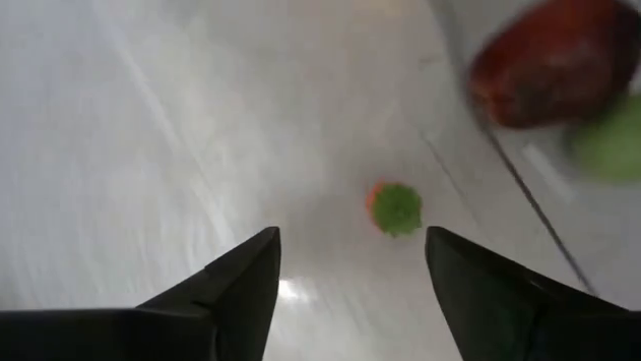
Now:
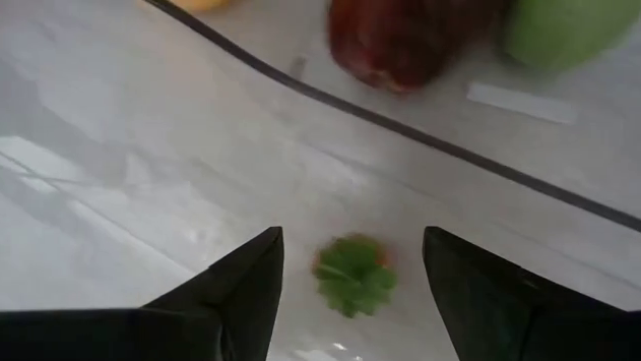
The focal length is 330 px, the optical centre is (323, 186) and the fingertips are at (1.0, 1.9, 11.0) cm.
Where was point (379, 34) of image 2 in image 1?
[516, 81]
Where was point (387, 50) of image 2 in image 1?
[512, 94]
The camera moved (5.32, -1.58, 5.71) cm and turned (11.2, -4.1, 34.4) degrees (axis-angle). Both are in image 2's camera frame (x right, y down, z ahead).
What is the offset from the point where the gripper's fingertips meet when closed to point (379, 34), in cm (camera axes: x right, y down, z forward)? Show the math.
Same point in image 1: (516, 81)
Lens distortion: small
With the camera's turn undone = (516, 81) rotated by (-11.2, 4.1, -34.4) degrees = (459, 50)
Shift in x = 459 - 379 = 80 px
Pixels from centre = 459 - 323 = 136 px
Depth = (focal length · move right - pixels from centre · move ahead) / shift = (330 · 5.32 - 136 · 5.71) / 80 = (1755.6 - 776.56) / 80 = 979.04 / 80 = 12.2 cm
Right of the camera = (x - centre x) · depth / focal length = (379 - 323) · 12.2 / 330 = 2.1 cm
Down from the camera = (y - centre y) · depth / focal length = (34 - 186) · 12.2 / 330 = -5.6 cm
From the fingertips = (right, down, depth) - fingertips = (2.1, -5.6, 12.2) - (1.0, 1.9, 11.0) = (1.1, -7.5, 1.2) cm
Between the fingers? no
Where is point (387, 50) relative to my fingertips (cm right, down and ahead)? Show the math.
Same point in image 1: (512, 94)
Lens distortion: small
With the camera's turn undone = (512, 94) rotated by (-11.2, 4.1, -34.4) degrees = (464, 62)
Shift in x = 464 - 387 = 77 px
Pixels from centre = 464 - 323 = 141 px
Depth = (focal length · move right - pixels from centre · move ahead) / shift = (330 · 5.32 - 141 · 5.71) / 77 = (1755.6 - 805.11) / 77 = 950.49 / 77 = 12.3 cm
Right of the camera = (x - centre x) · depth / focal length = (387 - 323) · 12.3 / 330 = 2.4 cm
Down from the camera = (y - centre y) · depth / focal length = (50 - 186) · 12.3 / 330 = -5.1 cm
From the fingertips = (right, down, depth) - fingertips = (2.4, -5.1, 12.3) - (1.0, 1.9, 11.0) = (1.4, -7.0, 1.3) cm
Between the fingers? no
